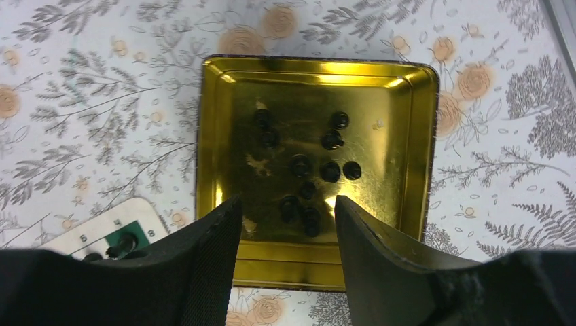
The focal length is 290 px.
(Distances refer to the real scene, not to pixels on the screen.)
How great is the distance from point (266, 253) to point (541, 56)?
0.969 feet

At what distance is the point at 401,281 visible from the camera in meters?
0.06

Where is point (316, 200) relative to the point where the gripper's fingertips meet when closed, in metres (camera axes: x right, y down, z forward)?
(0.024, 0.012, 0.114)

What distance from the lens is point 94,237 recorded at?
274 millimetres

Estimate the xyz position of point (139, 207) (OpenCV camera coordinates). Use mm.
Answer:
(-140, 38, 270)

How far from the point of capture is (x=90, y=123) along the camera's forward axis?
0.27 meters

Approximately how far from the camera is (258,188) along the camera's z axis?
0.863 feet

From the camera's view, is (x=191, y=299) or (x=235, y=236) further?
(x=235, y=236)

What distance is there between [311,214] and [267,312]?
0.11 meters

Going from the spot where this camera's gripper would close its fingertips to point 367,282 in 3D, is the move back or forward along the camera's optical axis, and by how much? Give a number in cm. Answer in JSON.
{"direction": "back", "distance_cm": 6.1}

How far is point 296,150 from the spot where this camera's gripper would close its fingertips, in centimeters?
11.4

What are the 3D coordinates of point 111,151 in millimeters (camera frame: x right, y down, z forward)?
(-164, -14, 267)

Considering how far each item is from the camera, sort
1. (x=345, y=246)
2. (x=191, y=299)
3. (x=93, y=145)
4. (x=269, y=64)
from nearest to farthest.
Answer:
(x=191, y=299) < (x=345, y=246) < (x=269, y=64) < (x=93, y=145)

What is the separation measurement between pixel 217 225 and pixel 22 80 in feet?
0.94

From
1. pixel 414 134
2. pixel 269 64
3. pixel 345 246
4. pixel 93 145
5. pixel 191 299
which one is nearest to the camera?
pixel 191 299

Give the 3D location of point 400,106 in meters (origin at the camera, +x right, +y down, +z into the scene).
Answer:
(0.094, -0.051, 0.252)

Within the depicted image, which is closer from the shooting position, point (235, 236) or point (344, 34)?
point (235, 236)

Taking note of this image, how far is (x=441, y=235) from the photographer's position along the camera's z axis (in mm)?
268

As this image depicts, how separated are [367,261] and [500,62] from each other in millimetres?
256

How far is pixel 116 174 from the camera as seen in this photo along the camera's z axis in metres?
0.27

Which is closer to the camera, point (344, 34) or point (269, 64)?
point (269, 64)

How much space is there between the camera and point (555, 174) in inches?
10.22

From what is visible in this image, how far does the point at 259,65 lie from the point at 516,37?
22.1 centimetres

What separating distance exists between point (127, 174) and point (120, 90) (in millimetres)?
75

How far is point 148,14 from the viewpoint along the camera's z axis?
0.25 m

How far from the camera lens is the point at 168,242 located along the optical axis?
0.09m

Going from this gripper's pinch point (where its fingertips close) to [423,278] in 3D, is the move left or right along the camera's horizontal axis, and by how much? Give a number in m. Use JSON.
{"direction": "right", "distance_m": 0.024}
